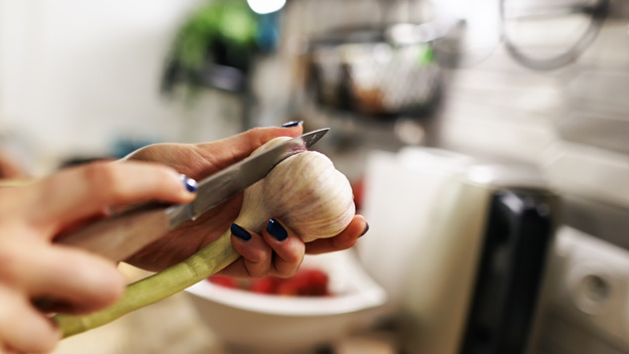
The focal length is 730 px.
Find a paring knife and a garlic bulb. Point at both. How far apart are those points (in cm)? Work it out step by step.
Paring knife: pixel (169, 217), depth ≈ 37.3 cm
Garlic bulb: pixel (262, 201), depth ≈ 44.4 cm
Difference across the image ≈ 5.0 cm
Depth difference = 44.4 - 37.3 = 7.1 cm
Straight-line distance = √(difference across the image² + depth difference²) = √(5.0² + 7.1²) = 8.7 cm
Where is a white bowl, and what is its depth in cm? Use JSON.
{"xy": [293, 311], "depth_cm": 70.3}
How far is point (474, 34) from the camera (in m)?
0.968
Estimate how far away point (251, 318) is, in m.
0.715
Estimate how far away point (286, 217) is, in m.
0.444
